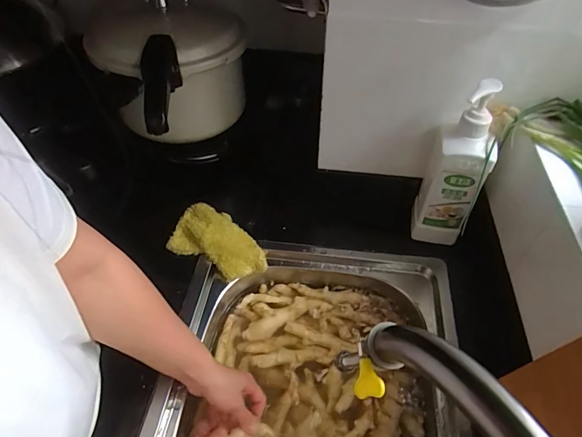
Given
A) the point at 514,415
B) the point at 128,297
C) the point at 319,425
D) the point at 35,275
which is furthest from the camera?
the point at 319,425

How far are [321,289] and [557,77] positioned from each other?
478 millimetres

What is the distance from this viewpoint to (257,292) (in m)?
0.69

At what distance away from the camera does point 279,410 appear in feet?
1.88

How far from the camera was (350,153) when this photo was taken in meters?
0.66

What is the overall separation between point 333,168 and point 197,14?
0.37m

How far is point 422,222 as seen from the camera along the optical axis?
641 millimetres

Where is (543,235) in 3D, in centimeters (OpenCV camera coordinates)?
(37.4, 2.5, 55.4)

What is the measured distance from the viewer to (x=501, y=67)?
0.51m

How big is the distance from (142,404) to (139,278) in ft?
0.64

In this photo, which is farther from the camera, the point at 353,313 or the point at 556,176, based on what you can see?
the point at 353,313

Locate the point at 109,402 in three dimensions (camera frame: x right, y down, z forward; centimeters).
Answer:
(-23.3, 23.7, 51.3)

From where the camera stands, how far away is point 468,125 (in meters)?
0.52

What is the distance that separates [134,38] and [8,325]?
1.632 ft

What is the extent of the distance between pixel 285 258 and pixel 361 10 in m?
0.39

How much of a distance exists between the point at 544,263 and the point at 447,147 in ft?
0.79

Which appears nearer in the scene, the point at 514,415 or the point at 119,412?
the point at 514,415

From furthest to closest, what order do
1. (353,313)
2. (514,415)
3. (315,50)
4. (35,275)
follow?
1. (315,50)
2. (353,313)
3. (35,275)
4. (514,415)

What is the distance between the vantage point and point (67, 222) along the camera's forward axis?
1.130ft

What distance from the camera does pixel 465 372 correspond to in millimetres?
188

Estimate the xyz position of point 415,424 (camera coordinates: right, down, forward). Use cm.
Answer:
(17.8, 29.2, 54.4)

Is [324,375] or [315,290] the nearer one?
[324,375]

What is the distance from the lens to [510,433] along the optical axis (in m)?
0.17
